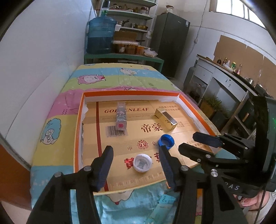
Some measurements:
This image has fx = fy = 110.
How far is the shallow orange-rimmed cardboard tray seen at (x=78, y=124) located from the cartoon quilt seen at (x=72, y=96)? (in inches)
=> My estimate is 6.1 in.
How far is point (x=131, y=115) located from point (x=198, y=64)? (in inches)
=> My estimate is 58.0 in.
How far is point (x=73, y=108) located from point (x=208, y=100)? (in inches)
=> My estimate is 56.8 in.
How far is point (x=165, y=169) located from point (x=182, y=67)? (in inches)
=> My estimate is 97.1 in.
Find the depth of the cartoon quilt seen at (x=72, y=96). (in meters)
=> Around 0.269 m.
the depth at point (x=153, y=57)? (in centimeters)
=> Looks like 95.8 cm.
